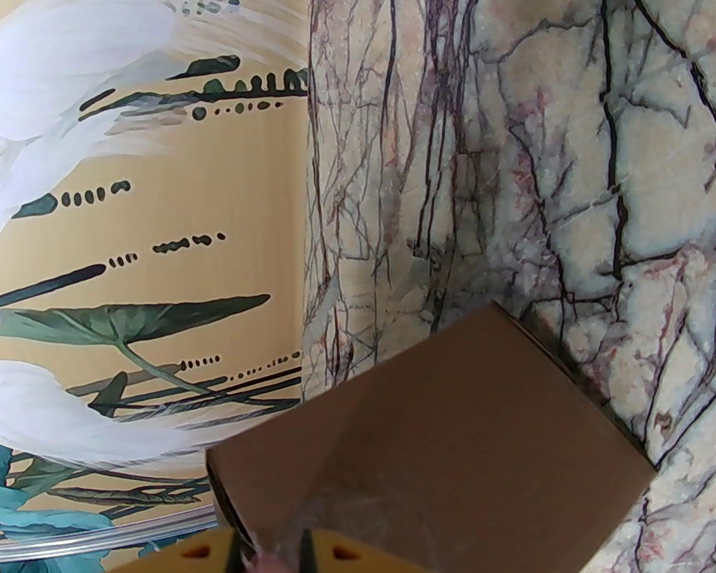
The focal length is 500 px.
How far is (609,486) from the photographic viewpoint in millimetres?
178

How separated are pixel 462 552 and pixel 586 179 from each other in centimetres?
16.3

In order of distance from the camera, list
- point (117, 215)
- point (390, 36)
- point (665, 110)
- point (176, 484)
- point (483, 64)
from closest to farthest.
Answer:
1. point (665, 110)
2. point (483, 64)
3. point (390, 36)
4. point (117, 215)
5. point (176, 484)

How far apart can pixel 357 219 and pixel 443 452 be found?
0.873ft

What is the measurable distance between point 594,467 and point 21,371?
0.614m

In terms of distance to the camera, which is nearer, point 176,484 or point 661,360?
point 661,360

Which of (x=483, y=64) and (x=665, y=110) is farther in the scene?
(x=483, y=64)

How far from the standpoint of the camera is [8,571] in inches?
26.59

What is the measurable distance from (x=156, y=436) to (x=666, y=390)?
0.697 metres

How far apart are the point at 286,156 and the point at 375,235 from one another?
0.572 feet

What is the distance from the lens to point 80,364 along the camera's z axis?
54.6 centimetres

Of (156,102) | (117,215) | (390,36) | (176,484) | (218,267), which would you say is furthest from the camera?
(176,484)

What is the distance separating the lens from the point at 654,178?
0.169 metres

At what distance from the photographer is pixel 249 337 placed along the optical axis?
0.649 metres

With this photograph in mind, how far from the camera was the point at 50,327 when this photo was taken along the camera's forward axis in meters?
0.497

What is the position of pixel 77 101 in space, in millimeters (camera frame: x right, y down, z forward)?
(-250, -169, 375)

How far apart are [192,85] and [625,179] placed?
389mm

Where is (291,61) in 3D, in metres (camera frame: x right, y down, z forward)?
(-0.061, -0.223, 0.454)

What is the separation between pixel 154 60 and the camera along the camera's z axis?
39.0 centimetres

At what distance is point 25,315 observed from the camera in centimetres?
47.1

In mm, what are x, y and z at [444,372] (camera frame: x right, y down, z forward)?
(40, 39, 220)

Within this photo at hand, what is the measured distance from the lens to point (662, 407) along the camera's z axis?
0.184 metres

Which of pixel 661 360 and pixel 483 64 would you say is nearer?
pixel 661 360
